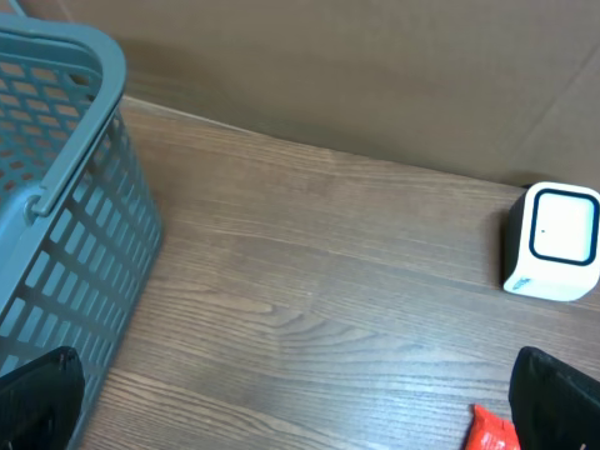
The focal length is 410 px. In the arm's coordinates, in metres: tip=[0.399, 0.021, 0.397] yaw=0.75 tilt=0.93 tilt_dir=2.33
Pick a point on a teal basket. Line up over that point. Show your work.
Teal basket: at (26, 220)
Where the gripper would land: (290, 421)
Error right in the picture: about -0.182 m
Error up in the picture: about 0.115 m
Picture right, in the arm's axes = (cos(yaw), sin(yaw)) = (cos(0.75), sin(0.75)) = (0.732, 0.682)
Picture up, in the arm's axes = (-sin(yaw), cos(yaw)) = (-0.682, 0.732)
Move = error right * picture right + error up * picture up = -0.182 * (0.732, 0.682) + 0.115 * (-0.682, 0.732) = (-0.212, -0.040) m
New position = tip + move = (0.399, 0.021) + (-0.212, -0.040) = (0.187, -0.019) m
Distance to move = sqrt((-0.212)^2 + (-0.040)^2) = 0.216 m
Lined up before moving (within 0.02 m)? 0.216 >= 0.02, so no
